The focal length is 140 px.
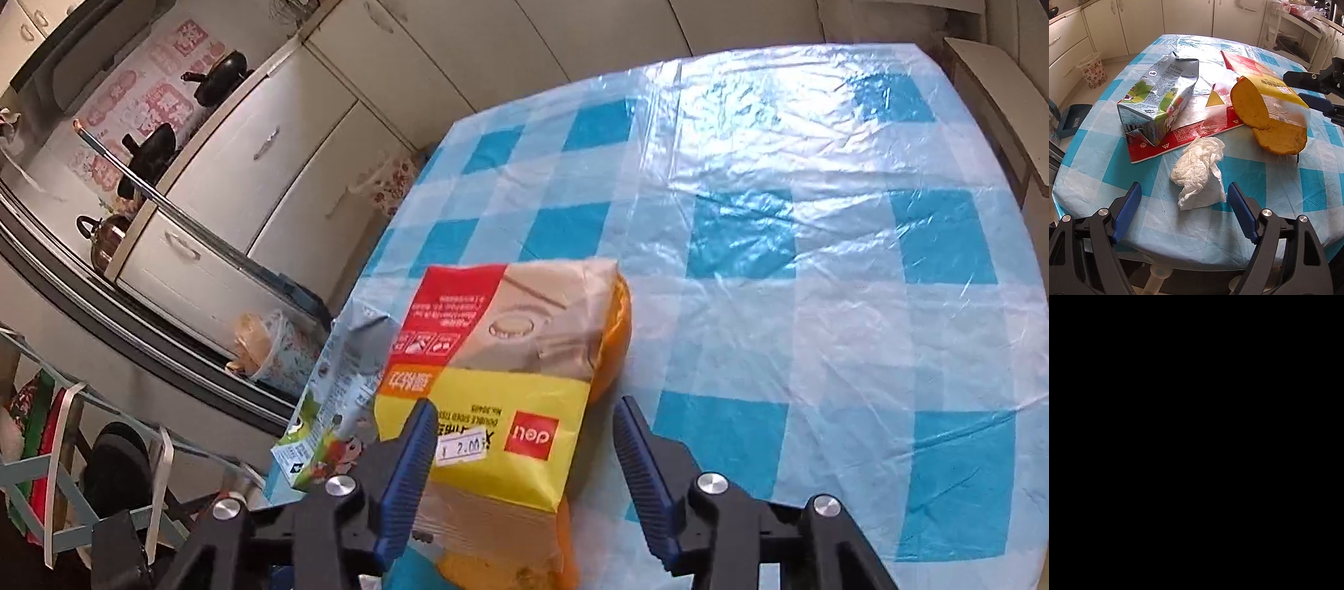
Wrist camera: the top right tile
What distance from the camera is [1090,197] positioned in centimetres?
10.5

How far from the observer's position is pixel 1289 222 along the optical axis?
68 millimetres

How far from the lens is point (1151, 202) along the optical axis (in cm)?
11.4

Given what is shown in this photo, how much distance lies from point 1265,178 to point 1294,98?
3.68 inches

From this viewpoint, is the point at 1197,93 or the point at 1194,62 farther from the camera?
the point at 1197,93

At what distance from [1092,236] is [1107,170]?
0.298 ft

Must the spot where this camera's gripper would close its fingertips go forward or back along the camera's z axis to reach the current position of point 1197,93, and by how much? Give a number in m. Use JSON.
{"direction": "forward", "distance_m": 0.058}

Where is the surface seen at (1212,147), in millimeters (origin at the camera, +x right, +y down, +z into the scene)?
(15, 0, 125)

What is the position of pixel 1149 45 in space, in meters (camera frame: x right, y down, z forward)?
(-0.115, -0.267, 0.279)

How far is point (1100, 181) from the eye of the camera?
4.55 inches

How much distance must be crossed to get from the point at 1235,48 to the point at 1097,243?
432mm

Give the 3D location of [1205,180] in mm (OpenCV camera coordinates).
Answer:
(7, 25, 106)

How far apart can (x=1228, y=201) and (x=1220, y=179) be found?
0.025 meters

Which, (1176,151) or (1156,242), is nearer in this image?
(1156,242)

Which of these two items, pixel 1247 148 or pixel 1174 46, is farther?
pixel 1174 46

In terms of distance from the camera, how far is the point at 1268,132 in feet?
0.504

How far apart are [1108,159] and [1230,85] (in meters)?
0.203

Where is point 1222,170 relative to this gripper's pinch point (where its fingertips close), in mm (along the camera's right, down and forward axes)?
(38, -12, 6)

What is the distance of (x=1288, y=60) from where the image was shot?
315 millimetres

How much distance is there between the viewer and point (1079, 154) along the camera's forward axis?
0.127 m

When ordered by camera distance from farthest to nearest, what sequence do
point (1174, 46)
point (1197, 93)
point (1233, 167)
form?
point (1174, 46), point (1197, 93), point (1233, 167)

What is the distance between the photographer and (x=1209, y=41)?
12.17 inches

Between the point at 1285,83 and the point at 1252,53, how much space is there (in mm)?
267

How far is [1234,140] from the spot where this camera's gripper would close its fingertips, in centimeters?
7.5

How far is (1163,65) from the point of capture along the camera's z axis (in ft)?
0.497

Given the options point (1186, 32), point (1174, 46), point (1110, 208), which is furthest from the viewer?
point (1186, 32)

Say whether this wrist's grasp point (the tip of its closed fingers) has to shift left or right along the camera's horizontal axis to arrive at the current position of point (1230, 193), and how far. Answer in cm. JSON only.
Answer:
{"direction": "right", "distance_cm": 4.1}
